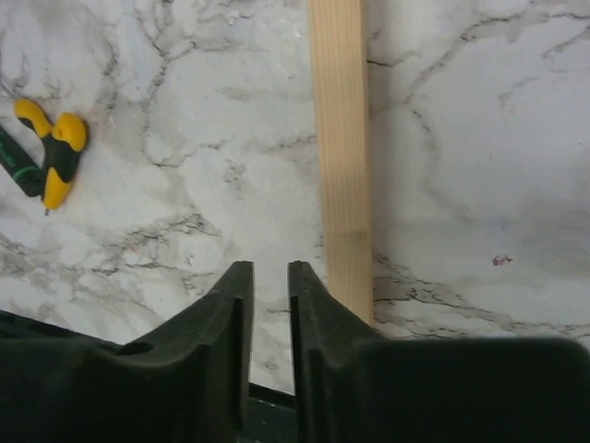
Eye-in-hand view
far object pixel (x=55, y=102) vs pixel (x=451, y=70): pixel (x=55, y=102)
measured depth of pixel (x=533, y=294) (inches): 6.6
range to pixel (x=314, y=321) (inches): 3.5
nearer item, pixel (x=62, y=249) vs pixel (x=403, y=300): pixel (x=403, y=300)
distance camera to pixel (x=318, y=315) (inches): 3.6
d(pixel (x=533, y=294), pixel (x=314, y=321)) (inches): 4.8
